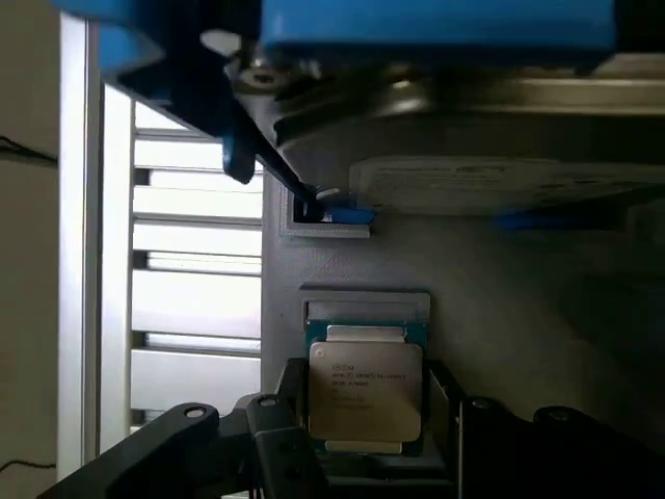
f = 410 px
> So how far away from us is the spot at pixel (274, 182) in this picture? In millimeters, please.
I'd say 184 millimeters.
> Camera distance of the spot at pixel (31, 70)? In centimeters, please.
Roughly 102.9 centimeters from the viewpoint.
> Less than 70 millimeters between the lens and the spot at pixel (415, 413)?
No
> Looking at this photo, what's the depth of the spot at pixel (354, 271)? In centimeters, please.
18.3 centimeters from the camera.
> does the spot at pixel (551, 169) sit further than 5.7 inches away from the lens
No
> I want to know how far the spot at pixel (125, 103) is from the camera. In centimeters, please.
Maybe 18.9 centimeters.
